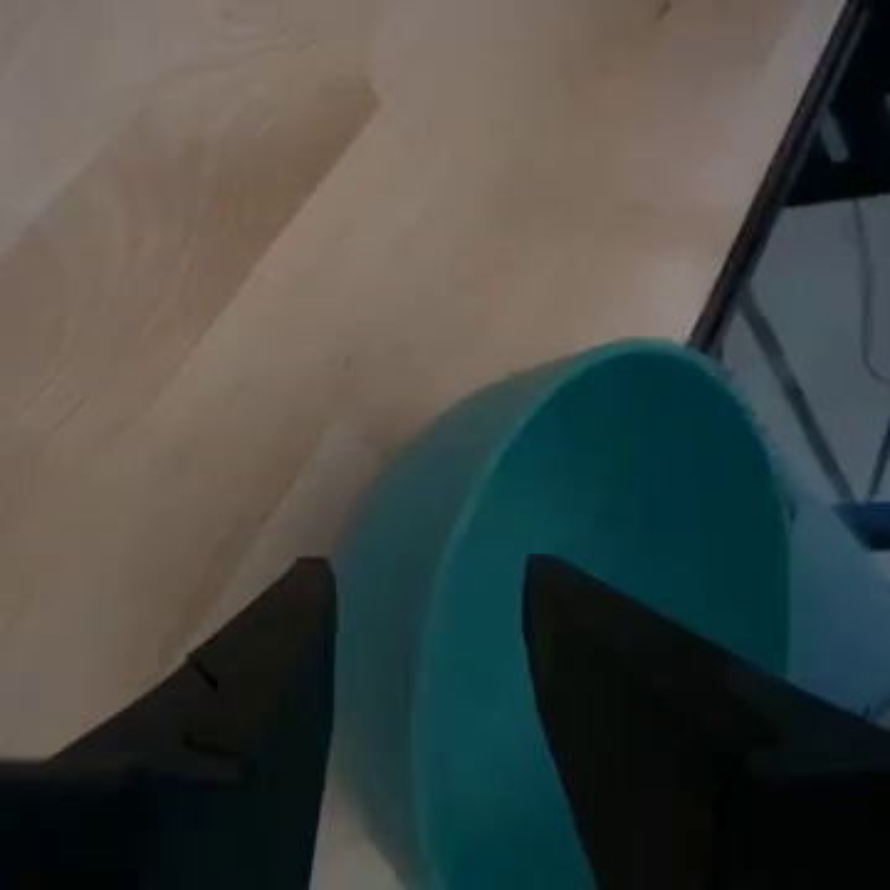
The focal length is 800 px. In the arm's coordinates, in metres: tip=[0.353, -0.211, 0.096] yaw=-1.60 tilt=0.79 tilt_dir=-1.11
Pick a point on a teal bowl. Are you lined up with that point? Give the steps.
Teal bowl: pixel (594, 466)
Going straight down, the gripper lands at: (119, 531)
Gap right in the picture ≈ 0.138 m
Gap up in the picture ≈ 0.014 m
Picture right, in the arm's axes = (cos(yaw), sin(yaw)) = (cos(-1.60), sin(-1.60)) = (-0.029, -1.000)
Picture up, in the arm's axes = (-sin(yaw), cos(yaw)) = (1.000, -0.029)
Move = gap right · picture right + gap up · picture up = 0.138 · (-0.029, -1.000) + 0.014 · (1.000, -0.029) = (0.010, -0.138) m
Goal = tip + move = (0.353, -0.211) + (0.010, -0.138) = (0.363, -0.349) m
Length of the move = √(0.010² + (-0.138)²) = 0.138 m
Lined up (within 0.02 m)? 0.138 ≥ 0.02, so no
